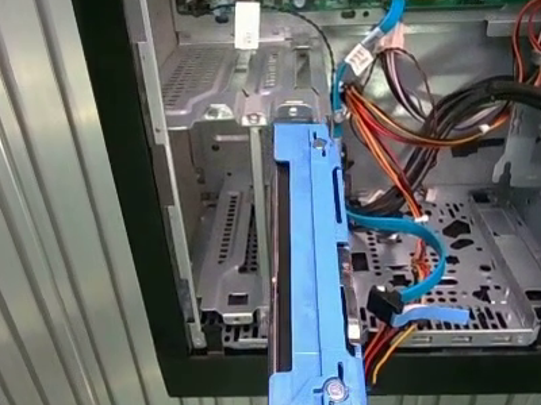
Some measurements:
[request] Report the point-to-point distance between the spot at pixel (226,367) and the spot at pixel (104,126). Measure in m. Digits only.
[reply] 0.154
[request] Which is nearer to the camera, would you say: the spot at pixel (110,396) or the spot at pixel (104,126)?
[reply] spot at pixel (104,126)
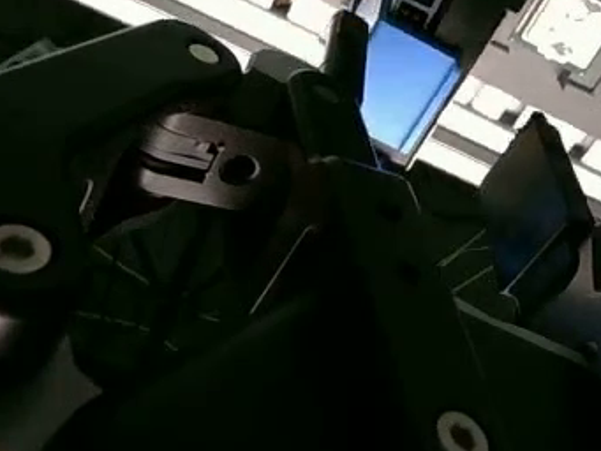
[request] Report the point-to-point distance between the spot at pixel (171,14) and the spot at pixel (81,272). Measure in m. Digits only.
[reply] 0.270
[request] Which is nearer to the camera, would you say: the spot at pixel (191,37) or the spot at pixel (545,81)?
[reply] spot at pixel (191,37)
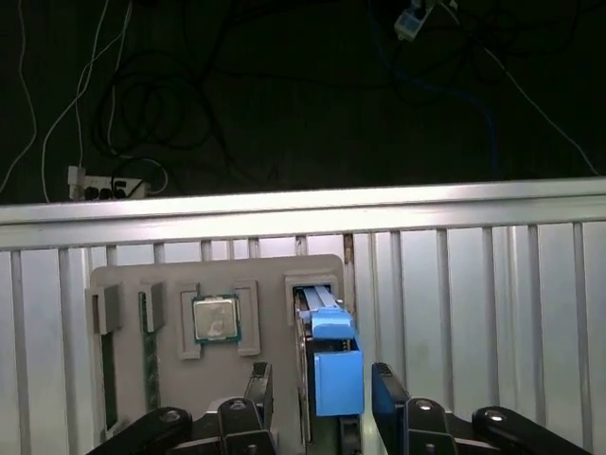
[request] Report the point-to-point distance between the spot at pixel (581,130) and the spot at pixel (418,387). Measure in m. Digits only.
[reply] 1.260
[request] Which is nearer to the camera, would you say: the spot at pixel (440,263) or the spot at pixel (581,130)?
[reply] spot at pixel (440,263)
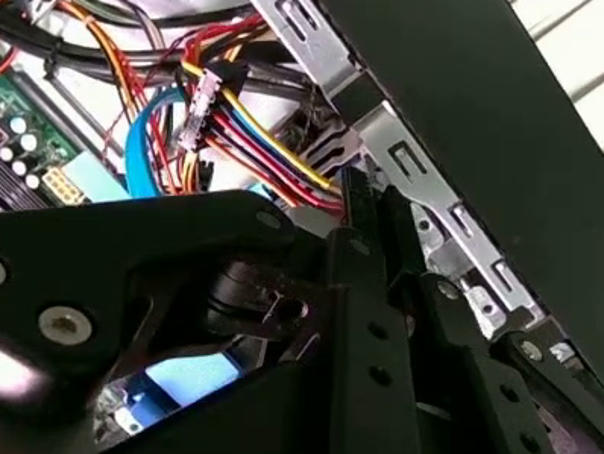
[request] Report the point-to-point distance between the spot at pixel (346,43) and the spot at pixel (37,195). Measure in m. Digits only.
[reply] 0.240
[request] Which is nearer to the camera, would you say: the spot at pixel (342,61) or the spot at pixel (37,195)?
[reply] spot at pixel (342,61)
